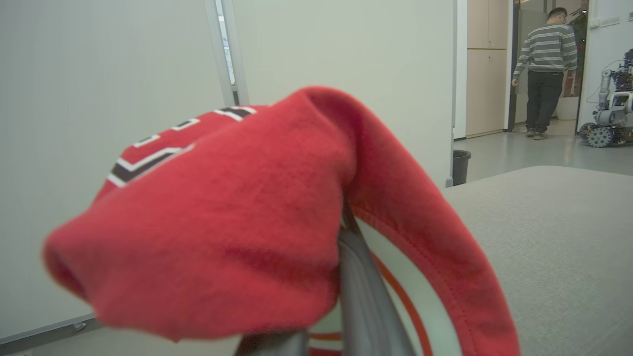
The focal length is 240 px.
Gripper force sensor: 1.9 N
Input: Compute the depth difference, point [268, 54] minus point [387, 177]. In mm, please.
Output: ~765 millimetres
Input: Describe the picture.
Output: A red garment with black and white markings fills the foreground beside a pale table, while a person in a striped top stands near a doorway with a wheeled robot to the right.
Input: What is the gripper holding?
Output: A red piece of fabric
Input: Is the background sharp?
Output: No, the background looks somewhat soft and hazy.
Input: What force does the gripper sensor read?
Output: 1.9 N
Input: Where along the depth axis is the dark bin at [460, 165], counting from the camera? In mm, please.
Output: ~1337 millimetres
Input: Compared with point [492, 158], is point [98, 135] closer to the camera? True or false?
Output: true
